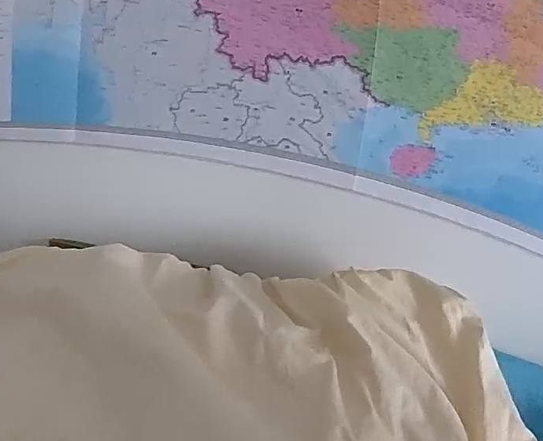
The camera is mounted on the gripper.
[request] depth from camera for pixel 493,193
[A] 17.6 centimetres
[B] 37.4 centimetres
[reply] [B]
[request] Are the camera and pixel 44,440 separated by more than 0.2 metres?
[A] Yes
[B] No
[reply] [B]
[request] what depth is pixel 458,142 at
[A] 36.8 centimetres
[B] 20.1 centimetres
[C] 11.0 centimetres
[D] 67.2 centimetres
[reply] [A]
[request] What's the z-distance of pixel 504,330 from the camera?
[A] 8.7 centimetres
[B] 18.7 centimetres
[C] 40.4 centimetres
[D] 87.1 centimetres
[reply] [C]
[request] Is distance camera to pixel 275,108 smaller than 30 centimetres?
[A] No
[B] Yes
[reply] [A]
